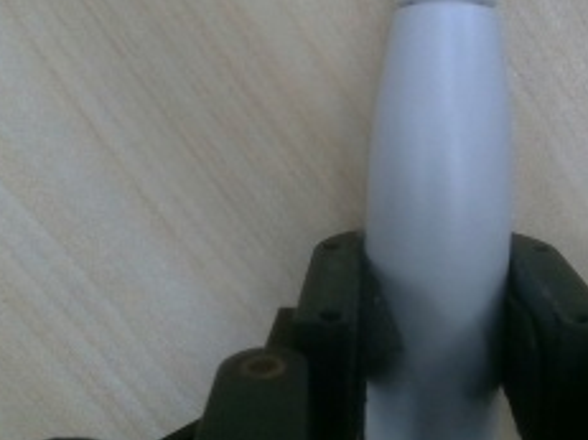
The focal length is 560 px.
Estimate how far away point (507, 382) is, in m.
0.091
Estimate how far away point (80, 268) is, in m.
0.115
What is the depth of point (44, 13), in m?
0.102
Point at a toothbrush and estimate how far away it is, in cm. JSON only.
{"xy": [436, 227], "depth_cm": 8.4}
